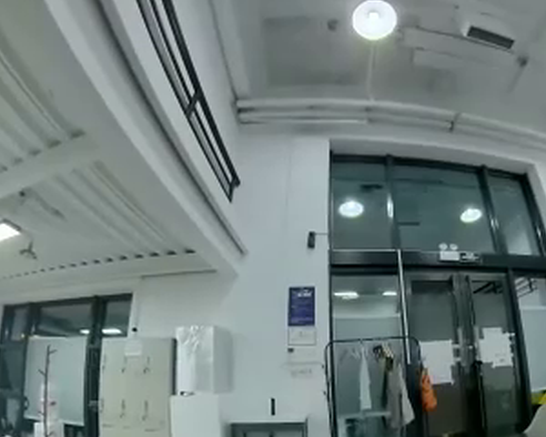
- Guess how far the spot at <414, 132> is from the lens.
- approximately 161.6 inches
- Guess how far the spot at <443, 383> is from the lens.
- approximately 91.0 inches
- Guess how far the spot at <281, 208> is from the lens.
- approximately 145.3 inches
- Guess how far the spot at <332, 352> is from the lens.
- approximately 106.0 inches
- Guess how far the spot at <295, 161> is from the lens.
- approximately 161.7 inches
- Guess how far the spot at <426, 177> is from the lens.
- approximately 159.0 inches
